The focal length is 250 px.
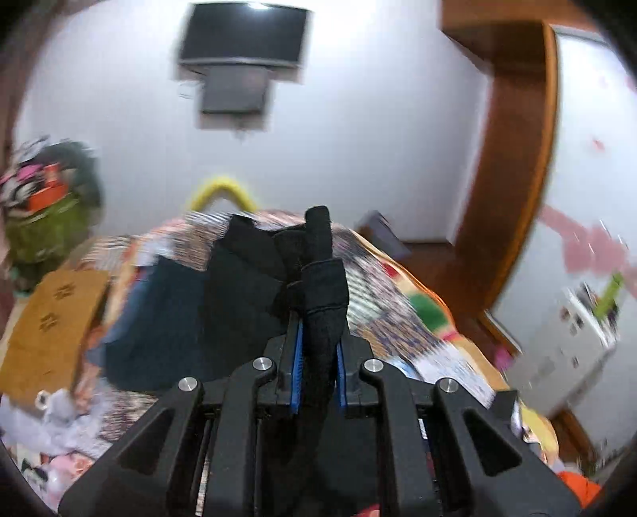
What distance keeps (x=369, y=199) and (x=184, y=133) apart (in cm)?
137.0

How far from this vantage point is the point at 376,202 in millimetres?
1835

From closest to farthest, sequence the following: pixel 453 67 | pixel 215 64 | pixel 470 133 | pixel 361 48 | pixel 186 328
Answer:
pixel 186 328
pixel 215 64
pixel 361 48
pixel 453 67
pixel 470 133

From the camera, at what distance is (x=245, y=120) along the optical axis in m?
1.23

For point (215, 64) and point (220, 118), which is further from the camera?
point (220, 118)

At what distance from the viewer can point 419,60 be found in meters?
1.27

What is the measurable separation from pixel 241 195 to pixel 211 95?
65.5 cm

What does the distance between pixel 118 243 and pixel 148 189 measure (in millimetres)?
660

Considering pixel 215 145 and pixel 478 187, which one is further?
pixel 478 187

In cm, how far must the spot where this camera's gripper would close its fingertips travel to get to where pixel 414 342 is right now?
42.2

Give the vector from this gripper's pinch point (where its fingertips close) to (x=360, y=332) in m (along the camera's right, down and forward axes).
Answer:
(0.093, 0.134, 0.391)

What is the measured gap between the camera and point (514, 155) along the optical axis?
1.39 meters

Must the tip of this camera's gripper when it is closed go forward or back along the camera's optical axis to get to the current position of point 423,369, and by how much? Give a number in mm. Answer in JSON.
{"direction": "forward", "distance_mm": 262}

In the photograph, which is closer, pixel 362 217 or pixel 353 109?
pixel 353 109

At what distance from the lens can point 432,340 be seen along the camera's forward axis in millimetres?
463

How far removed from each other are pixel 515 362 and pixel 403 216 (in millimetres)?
1469

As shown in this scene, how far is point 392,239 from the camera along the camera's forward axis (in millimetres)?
1673

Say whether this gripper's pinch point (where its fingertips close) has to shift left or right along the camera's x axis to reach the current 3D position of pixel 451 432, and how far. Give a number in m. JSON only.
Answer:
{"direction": "right", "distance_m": 0.037}

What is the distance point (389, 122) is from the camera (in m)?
1.51

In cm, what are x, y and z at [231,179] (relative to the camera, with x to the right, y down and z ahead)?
(-54.2, -47.8, 138.8)

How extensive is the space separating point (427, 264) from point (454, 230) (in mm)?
609

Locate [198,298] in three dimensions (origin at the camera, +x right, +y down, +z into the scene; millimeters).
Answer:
(-273, 95, 499)

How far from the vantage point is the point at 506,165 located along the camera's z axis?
149.4cm

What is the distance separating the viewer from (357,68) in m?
1.23

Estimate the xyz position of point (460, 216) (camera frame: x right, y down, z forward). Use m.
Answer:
(1.417, -0.405, 2.134)

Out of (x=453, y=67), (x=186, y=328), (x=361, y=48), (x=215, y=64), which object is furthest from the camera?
(x=453, y=67)

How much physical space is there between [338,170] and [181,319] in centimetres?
142.1
